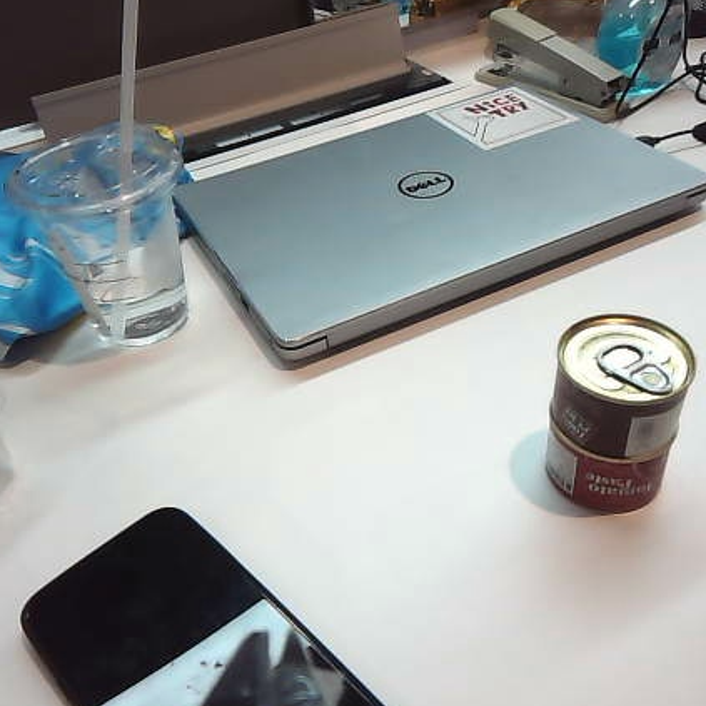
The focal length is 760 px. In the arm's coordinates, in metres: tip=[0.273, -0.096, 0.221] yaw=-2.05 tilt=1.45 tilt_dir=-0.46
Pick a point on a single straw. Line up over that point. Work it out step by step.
Single straw: at (129, 55)
Where the gripper would land: below the picture
Error right in the picture ~ -0.122 m
Error up in the picture ~ 0.387 m
Picture right, in the arm's axes = (cos(yaw), sin(yaw)) = (cos(-2.05), sin(-2.05)) = (-0.461, -0.887)
Picture up, in the arm's axes = (-sin(yaw), cos(yaw)) = (0.887, -0.461)
Move = error right * picture right + error up * picture up = -0.122 * (-0.461, -0.887) + 0.387 * (0.887, -0.461) = (0.400, -0.070) m
New position = tip + move = (0.273, -0.096) + (0.400, -0.070) = (0.673, -0.166) m
Distance to move = sqrt(0.400**2 + (-0.070)**2) = 0.406 m
Lined up before the move (within 0.02 m)? 0.406 >= 0.02, so no
